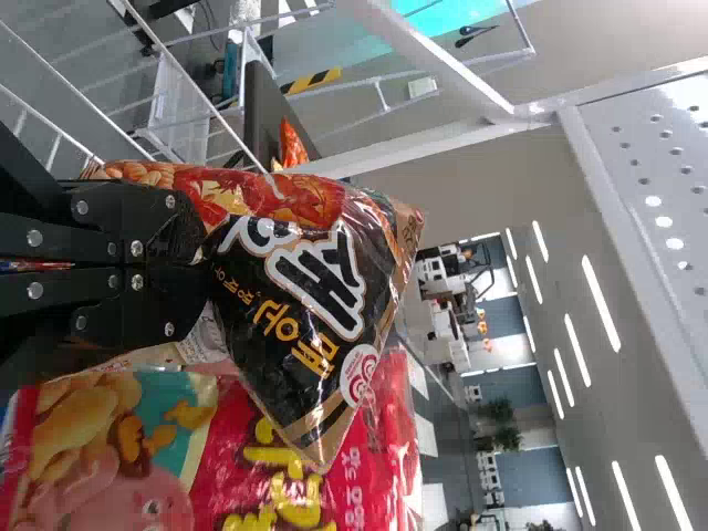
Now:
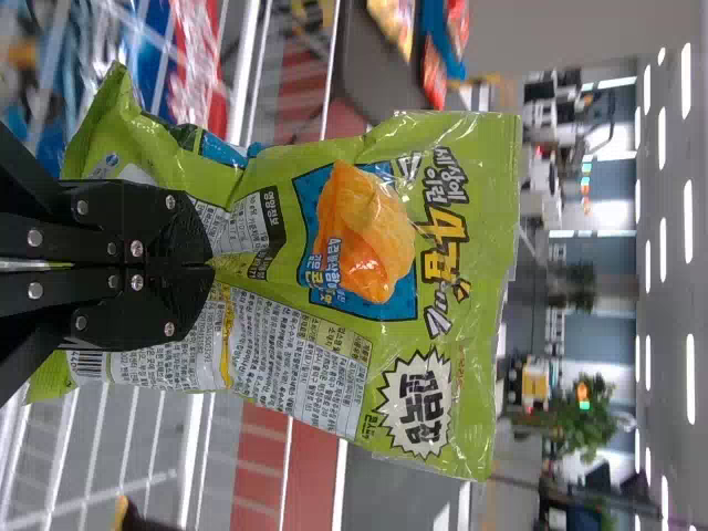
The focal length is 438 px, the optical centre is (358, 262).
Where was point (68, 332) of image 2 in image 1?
on the gripper
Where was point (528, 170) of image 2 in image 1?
[429, 318]
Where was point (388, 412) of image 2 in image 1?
out of view
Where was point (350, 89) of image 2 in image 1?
hidden
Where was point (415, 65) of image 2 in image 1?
hidden
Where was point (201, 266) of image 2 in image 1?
moved
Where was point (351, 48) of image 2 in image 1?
hidden
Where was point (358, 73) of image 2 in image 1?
hidden
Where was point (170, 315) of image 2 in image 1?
on the gripper
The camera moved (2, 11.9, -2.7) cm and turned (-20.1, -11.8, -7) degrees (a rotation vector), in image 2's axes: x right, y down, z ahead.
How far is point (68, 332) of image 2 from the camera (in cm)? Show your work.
In image 1: it moves with the camera, so can't triangulate
Depth ≈ 11.5 cm
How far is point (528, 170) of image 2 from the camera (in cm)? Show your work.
In image 1: (429, 318)
Lens distortion: small
Without the rotation = (429, 318) rotated by (20.1, 11.8, 7) degrees = (530, 176)
Disparity in y = 176 − 170 = 6 px, too small to triangulate
Depth ≈ 701.1 cm
